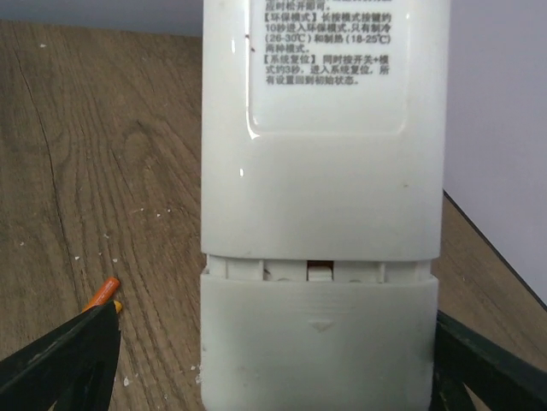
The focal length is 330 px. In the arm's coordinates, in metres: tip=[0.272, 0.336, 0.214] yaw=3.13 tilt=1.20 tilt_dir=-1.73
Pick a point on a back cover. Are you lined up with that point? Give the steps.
Back cover: pixel (316, 350)
Spot straight below the gripper: (277, 326)
Gap right in the image ≈ 0.002 m
Gap up in the image ≈ -0.013 m
Image right, in the arm's axes = (cos(yaw), sin(yaw)) = (cos(3.13), sin(3.13)) = (-1.000, 0.012)
Image up, in the arm's axes = (-sin(yaw), cos(yaw)) = (-0.012, -1.000)
Move = gap right × image right + gap up × image up = 0.002 × (-1.000, 0.012) + (-0.013) × (-0.012, -1.000) = (-0.002, 0.013) m
New position = tip + move = (0.272, 0.336) + (-0.002, 0.013) = (0.270, 0.349) m
Distance to move = √((-0.002)² + 0.013²) = 0.013 m
Lined up (within 0.02 m)? 0.013 < 0.02, so yes
